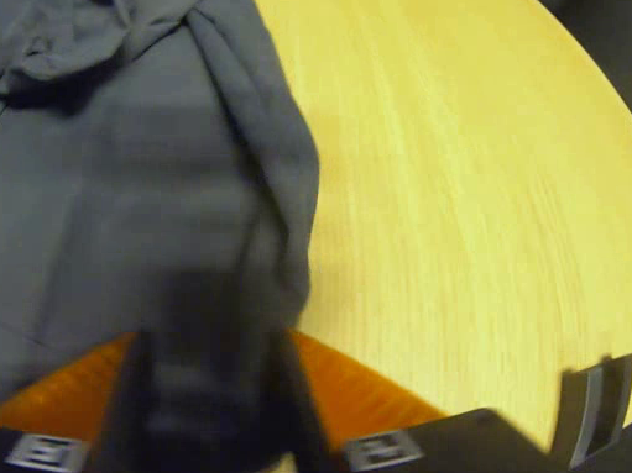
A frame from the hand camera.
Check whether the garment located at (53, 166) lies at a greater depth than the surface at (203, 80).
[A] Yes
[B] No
[B]
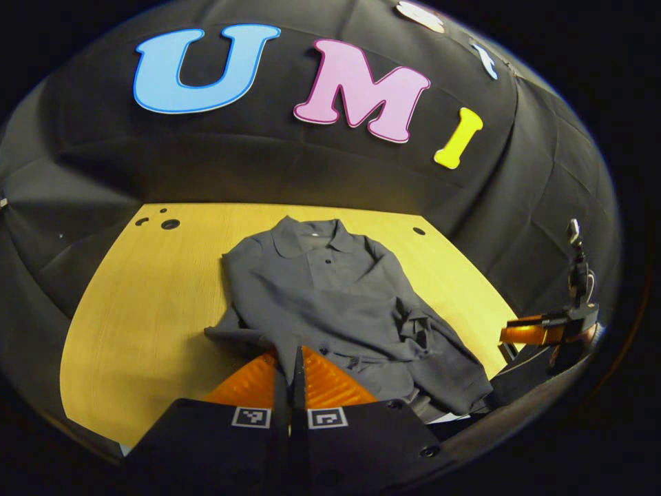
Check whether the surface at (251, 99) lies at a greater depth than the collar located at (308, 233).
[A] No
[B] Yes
[A]
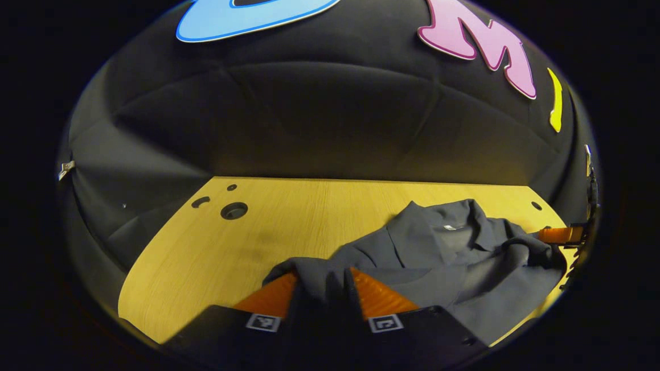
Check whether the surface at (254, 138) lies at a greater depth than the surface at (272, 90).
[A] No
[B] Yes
[B]
